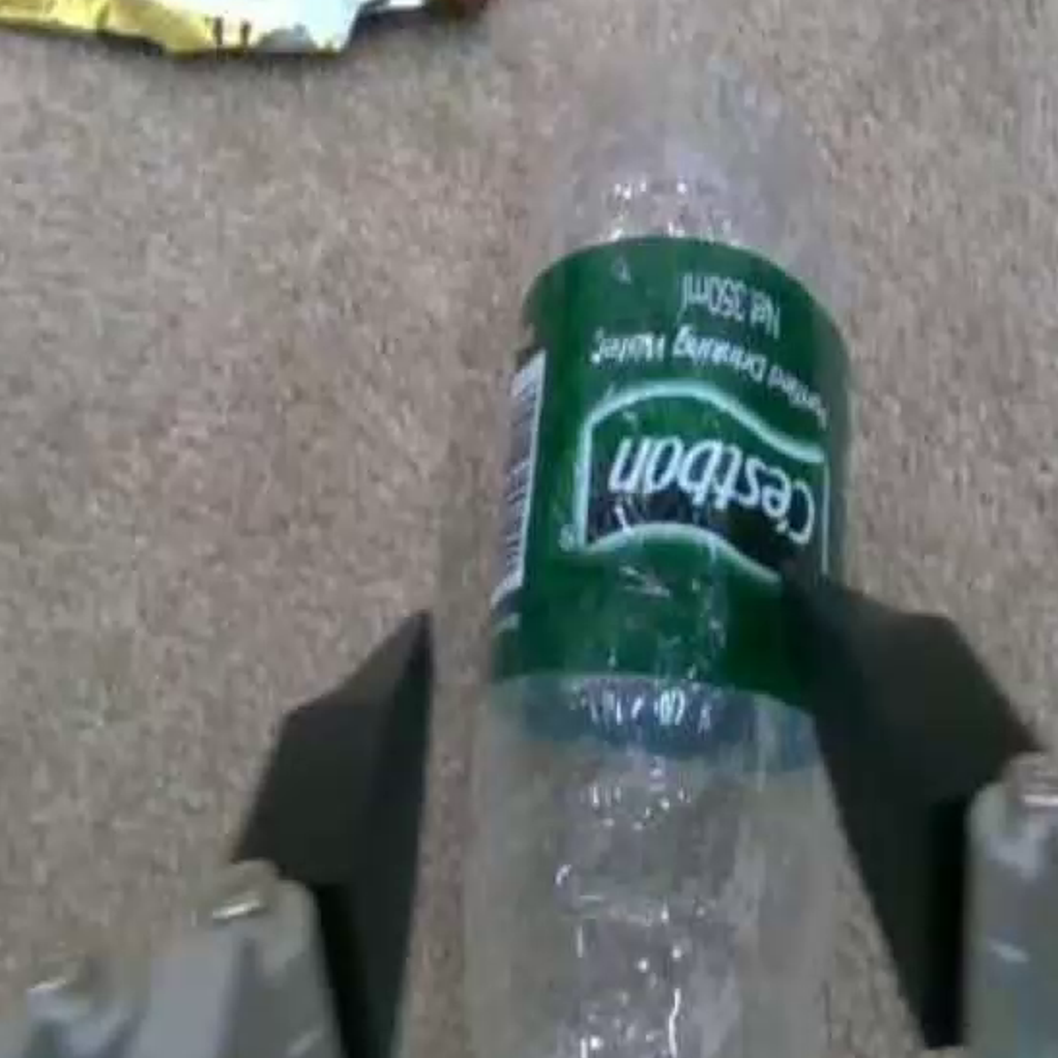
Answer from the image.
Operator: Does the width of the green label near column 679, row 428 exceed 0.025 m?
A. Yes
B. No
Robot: A
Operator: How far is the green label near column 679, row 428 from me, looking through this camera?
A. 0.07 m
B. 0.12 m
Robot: B
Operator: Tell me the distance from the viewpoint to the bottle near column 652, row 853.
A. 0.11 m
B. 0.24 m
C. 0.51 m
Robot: A
